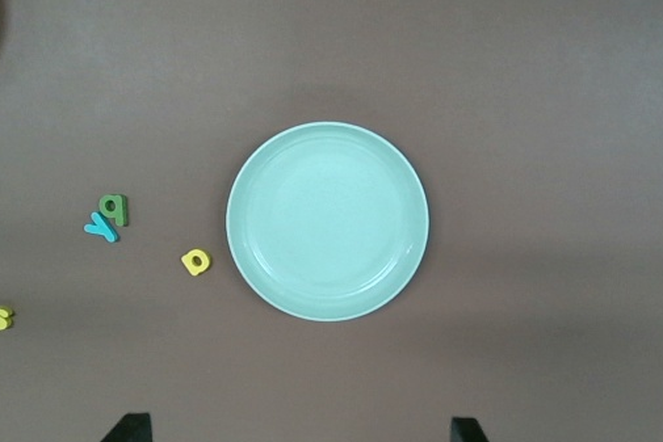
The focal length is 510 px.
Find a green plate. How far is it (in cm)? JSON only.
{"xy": [328, 221], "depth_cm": 51.9}
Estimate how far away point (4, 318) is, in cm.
53.9
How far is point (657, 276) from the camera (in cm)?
53.3
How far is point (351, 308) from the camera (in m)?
0.527
